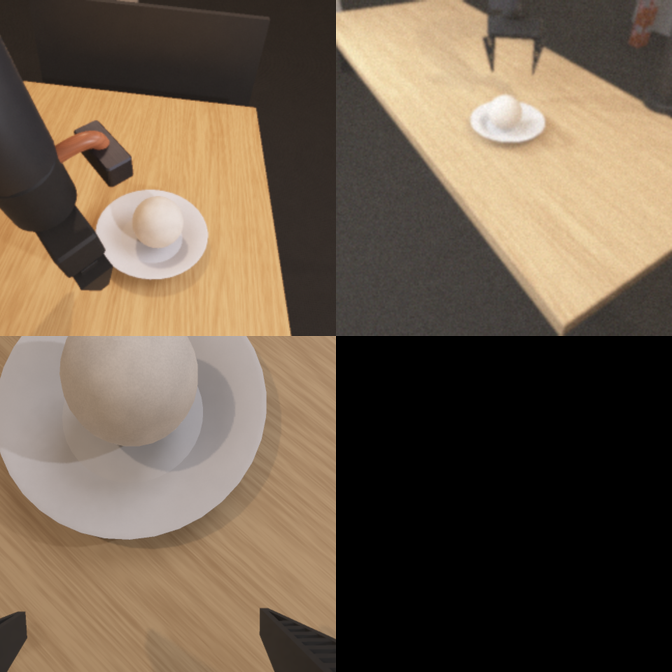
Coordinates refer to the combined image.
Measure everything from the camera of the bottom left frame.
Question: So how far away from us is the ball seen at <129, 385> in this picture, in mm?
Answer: 145 mm.

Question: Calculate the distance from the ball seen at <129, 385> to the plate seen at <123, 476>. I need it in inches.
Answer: 2.6 in.

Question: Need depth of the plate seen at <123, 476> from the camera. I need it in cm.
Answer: 20.3 cm.

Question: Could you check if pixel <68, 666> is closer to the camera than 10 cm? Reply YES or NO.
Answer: NO.

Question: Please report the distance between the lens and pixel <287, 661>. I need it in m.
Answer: 0.098 m.

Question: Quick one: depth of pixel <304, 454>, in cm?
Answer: 20.2 cm.

